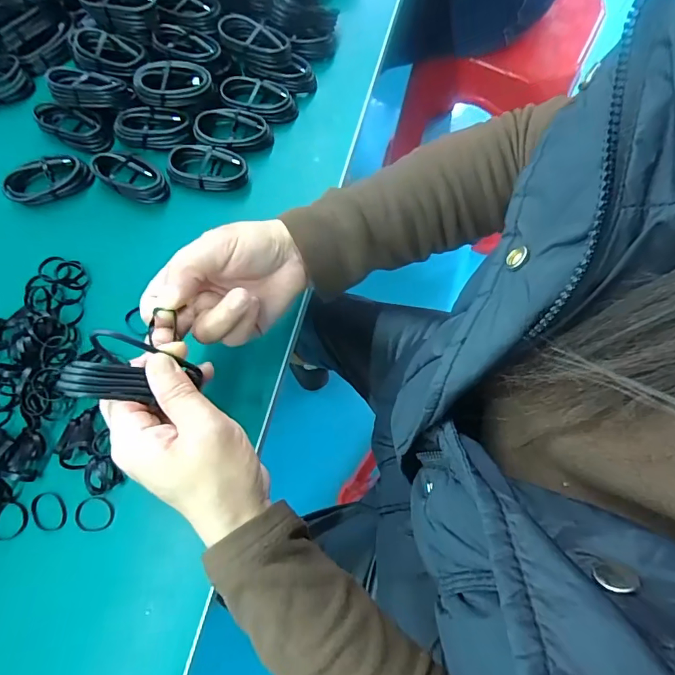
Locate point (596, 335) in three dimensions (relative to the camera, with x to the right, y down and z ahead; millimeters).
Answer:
(102, -1, 177)

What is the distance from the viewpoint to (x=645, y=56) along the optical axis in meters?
0.159

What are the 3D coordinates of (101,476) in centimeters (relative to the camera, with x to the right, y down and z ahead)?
(-17.4, 10.2, 33.1)

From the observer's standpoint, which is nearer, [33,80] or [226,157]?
[226,157]

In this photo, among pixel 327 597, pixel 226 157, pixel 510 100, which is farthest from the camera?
pixel 510 100

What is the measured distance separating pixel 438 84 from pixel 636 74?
778mm

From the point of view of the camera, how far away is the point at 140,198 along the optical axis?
1.349 feet

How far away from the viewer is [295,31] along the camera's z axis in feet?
1.471

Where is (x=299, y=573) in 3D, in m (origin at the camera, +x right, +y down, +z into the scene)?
(-0.020, 0.125, 0.239)

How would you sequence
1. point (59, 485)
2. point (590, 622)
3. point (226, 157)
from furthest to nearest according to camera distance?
point (226, 157)
point (59, 485)
point (590, 622)

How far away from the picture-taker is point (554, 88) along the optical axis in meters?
0.841

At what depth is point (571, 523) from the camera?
0.142 m

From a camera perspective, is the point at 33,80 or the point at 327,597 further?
the point at 33,80

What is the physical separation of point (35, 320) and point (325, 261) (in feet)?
0.778

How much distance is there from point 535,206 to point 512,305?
0.043m

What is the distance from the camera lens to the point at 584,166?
0.175 metres

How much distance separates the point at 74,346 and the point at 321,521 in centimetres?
35.3

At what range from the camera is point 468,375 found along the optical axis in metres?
0.197

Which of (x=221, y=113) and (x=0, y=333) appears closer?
(x=0, y=333)

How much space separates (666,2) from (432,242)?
20.2 centimetres

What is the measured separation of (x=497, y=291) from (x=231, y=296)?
160mm

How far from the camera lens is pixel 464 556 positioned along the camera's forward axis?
196 mm

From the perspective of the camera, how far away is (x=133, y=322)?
0.382 metres
